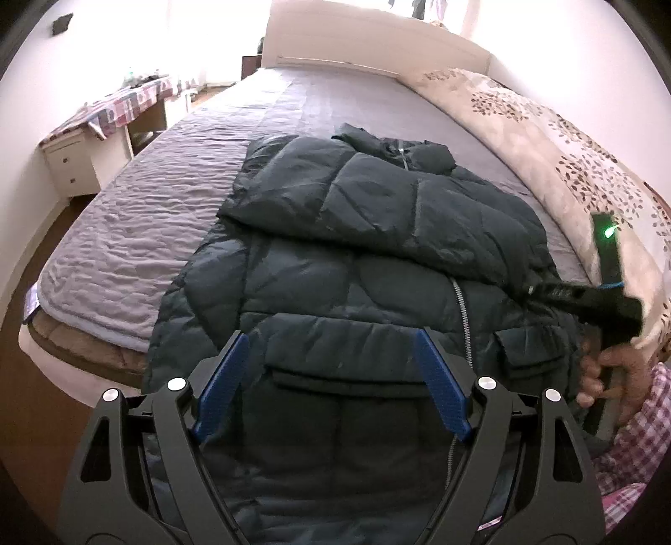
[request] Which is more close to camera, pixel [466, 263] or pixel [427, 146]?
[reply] Pixel [466, 263].
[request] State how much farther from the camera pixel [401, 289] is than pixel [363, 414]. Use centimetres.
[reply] 5.6 centimetres.
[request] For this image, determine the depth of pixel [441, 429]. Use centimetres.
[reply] 16.8 centimetres.
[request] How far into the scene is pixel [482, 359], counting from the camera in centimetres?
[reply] 19.9 centimetres.
